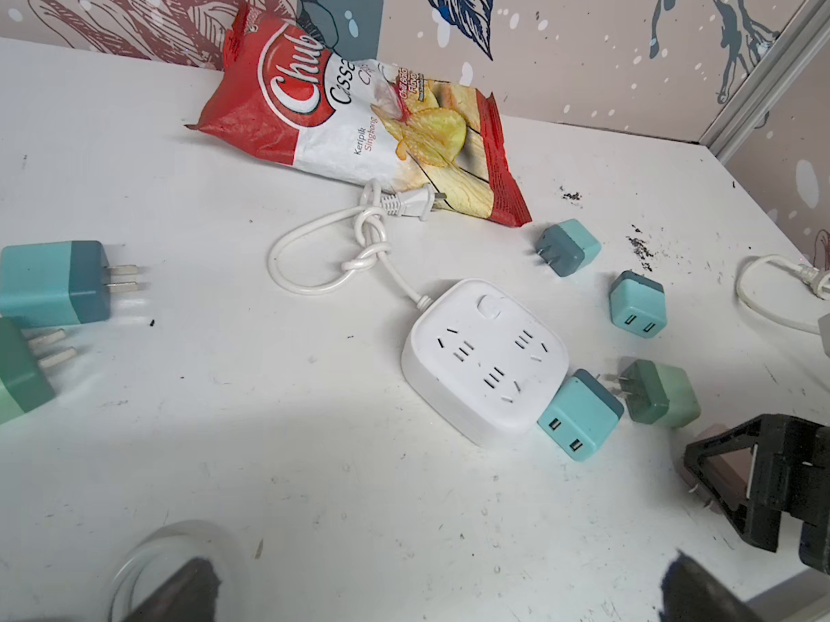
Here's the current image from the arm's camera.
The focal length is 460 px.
width of the white power strip at (x=483, y=357): 0.097 metres
the red crinkled snack bag at (x=345, y=119) camera range: 0.375 metres
point-to-point distance the white power strip at (x=483, y=357)–the red crinkled snack bag at (x=345, y=119): 0.215 metres
depth to the white power strip at (x=483, y=357): 0.301 metres
